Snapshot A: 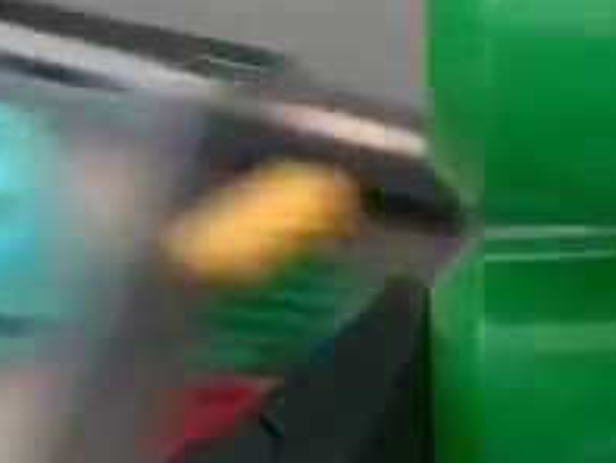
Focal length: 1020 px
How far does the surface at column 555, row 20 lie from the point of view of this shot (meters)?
0.077
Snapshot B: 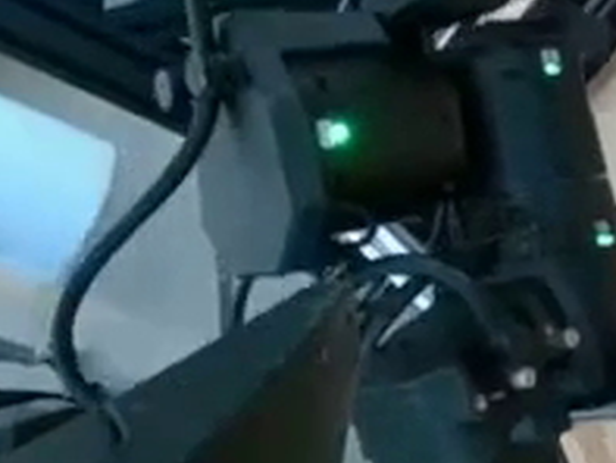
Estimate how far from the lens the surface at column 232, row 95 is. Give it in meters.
0.308
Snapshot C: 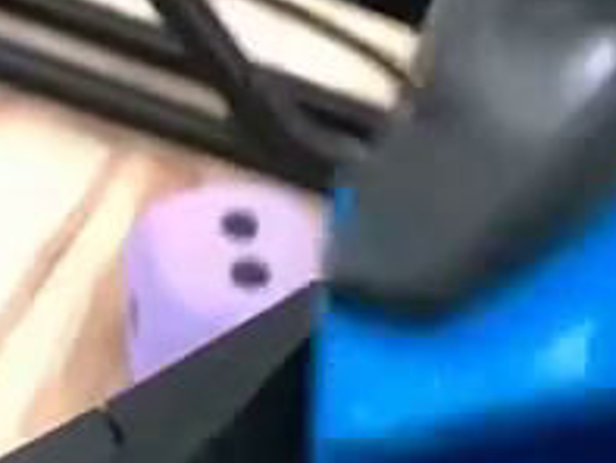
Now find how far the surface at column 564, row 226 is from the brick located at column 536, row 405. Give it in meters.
0.020
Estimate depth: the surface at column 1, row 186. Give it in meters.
0.564
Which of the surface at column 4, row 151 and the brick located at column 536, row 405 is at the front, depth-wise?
brick located at column 536, row 405
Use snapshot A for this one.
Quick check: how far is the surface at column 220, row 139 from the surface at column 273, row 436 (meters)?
0.398
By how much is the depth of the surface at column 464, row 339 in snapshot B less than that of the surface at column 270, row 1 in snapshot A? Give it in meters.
1.431
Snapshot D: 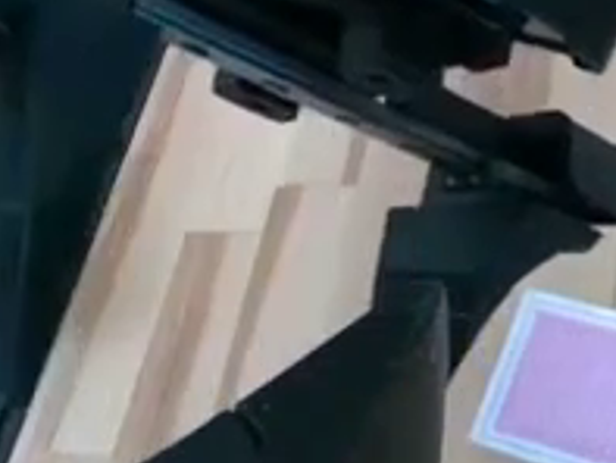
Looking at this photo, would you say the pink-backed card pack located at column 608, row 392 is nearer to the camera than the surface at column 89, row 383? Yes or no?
yes
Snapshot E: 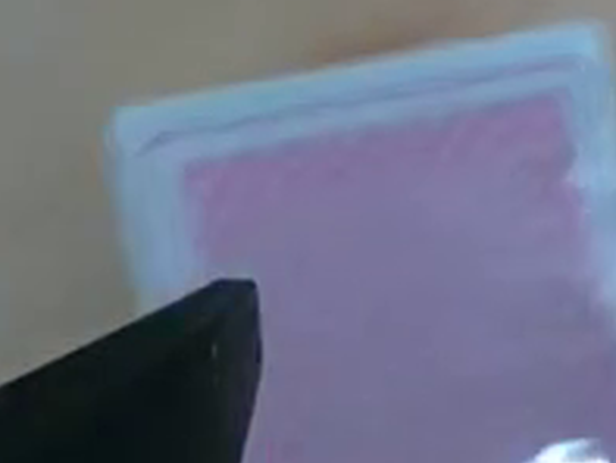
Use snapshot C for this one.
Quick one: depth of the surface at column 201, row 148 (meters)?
0.604
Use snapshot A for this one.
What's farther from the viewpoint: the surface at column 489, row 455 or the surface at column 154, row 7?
surface at column 154, row 7
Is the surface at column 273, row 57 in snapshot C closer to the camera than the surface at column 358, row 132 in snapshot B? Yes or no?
no
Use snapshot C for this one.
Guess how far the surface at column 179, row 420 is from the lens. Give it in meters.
0.078
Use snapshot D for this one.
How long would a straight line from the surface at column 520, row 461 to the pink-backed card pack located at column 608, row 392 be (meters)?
0.046
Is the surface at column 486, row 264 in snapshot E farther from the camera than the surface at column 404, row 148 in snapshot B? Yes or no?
no
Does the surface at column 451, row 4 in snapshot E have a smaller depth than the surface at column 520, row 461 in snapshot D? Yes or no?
yes
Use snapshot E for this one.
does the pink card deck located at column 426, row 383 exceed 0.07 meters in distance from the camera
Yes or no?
yes
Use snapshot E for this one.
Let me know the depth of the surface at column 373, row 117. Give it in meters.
0.155
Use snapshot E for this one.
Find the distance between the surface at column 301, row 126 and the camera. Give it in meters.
0.154
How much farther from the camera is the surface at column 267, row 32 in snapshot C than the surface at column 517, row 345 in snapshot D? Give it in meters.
0.269
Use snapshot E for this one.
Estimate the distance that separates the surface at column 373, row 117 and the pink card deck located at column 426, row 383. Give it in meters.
0.041
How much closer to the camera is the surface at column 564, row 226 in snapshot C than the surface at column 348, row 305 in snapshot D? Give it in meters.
0.382
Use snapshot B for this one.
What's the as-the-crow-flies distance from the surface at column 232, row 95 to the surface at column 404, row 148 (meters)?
0.053
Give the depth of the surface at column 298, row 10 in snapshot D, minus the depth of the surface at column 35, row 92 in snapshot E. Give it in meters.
0.067
